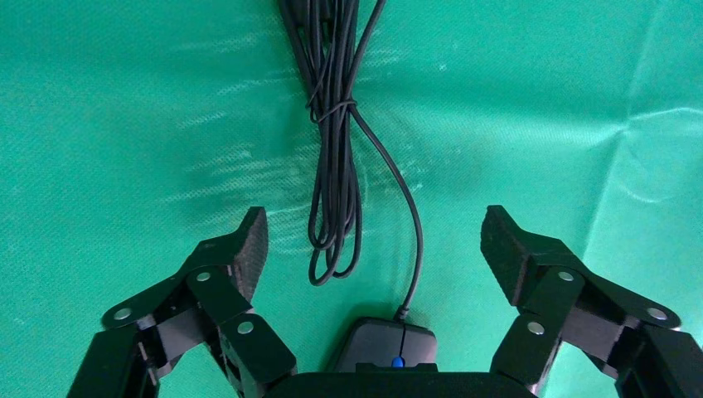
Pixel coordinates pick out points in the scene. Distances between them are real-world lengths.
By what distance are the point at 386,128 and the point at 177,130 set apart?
0.287ft

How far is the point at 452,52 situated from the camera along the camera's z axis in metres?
0.16

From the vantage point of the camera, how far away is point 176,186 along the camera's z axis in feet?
0.48

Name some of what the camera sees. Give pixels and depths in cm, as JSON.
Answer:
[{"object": "mouse", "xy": [385, 347], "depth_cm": 19.0}]

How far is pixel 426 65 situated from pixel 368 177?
0.185 feet

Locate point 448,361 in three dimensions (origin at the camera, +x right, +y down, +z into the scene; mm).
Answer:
(58, 97, 221)

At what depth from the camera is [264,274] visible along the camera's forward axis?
0.554ft

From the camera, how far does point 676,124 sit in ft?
0.71

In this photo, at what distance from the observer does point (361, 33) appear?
15.1 centimetres

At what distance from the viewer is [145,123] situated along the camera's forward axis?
13.7cm

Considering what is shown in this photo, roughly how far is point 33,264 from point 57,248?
0.01 m

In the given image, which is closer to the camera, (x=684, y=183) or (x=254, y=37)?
(x=254, y=37)

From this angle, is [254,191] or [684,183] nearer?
[254,191]

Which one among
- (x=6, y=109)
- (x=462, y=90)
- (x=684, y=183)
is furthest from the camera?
(x=684, y=183)

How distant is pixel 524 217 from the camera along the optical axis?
20.4 centimetres

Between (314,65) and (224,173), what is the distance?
5.8cm

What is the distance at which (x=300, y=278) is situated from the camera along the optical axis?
0.17m

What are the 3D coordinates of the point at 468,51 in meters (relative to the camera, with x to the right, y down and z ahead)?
(0.053, -0.070, 0.166)
